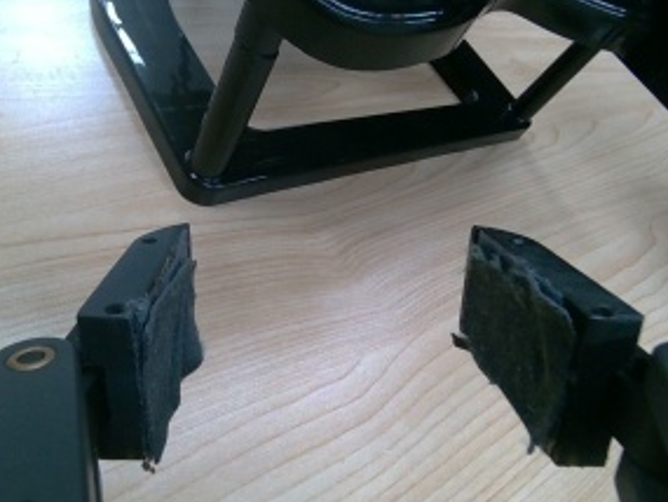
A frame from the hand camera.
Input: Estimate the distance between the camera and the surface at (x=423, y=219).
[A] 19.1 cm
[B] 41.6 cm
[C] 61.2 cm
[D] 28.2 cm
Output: [D]
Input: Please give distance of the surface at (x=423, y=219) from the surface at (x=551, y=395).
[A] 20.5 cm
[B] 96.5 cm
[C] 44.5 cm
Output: [A]
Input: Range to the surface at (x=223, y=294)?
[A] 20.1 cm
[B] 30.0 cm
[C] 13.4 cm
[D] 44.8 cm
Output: [A]
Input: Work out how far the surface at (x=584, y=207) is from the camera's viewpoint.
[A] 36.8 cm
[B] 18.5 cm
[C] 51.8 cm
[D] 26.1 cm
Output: [A]
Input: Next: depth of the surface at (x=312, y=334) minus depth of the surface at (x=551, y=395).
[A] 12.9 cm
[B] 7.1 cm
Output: [A]
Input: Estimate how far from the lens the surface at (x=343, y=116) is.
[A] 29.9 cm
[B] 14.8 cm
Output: [A]
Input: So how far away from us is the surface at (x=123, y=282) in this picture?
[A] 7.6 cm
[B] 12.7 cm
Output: [A]
